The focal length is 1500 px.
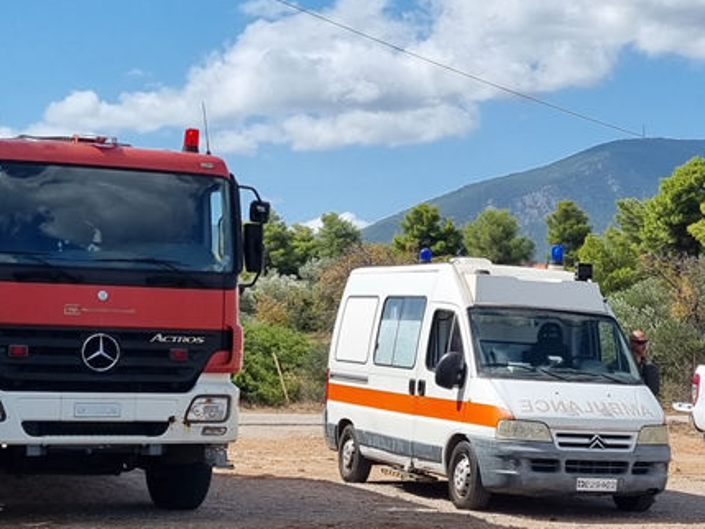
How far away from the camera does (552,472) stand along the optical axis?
44.5 ft

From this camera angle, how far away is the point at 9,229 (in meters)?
11.8

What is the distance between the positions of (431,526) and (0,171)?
467 cm

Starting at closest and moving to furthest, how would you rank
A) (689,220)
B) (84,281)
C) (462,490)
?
1. (84,281)
2. (462,490)
3. (689,220)

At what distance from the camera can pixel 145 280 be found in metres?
12.0

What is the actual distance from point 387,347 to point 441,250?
203 feet

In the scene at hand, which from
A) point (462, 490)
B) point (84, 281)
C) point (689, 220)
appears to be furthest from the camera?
point (689, 220)

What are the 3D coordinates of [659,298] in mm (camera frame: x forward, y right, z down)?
(34793, 7140, 786)

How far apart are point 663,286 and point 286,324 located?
14155 mm

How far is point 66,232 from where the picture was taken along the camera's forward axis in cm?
1191

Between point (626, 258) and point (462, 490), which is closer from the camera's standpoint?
point (462, 490)

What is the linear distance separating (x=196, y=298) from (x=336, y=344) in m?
5.10

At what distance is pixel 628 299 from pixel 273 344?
855 cm

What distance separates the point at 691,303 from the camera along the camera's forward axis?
34.2 m

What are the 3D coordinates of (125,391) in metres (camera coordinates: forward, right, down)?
(12.13, -1.84, 1.04)

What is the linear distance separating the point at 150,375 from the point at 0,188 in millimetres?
1921

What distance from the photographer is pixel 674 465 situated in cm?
2029

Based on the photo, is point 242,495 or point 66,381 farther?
point 242,495

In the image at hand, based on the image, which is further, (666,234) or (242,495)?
(666,234)

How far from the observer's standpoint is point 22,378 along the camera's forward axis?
1180 cm

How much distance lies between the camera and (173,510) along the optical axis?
1351cm

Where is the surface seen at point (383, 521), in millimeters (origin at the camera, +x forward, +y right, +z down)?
(13077, 274, 2257)

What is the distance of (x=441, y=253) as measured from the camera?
244ft
